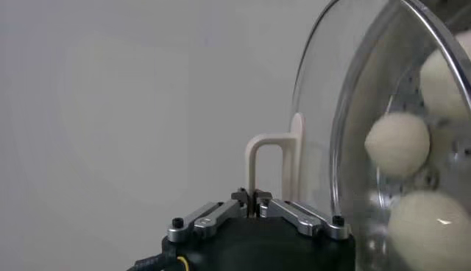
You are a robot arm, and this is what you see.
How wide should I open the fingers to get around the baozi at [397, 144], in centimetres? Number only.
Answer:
7.4
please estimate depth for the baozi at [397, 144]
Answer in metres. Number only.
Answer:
0.272
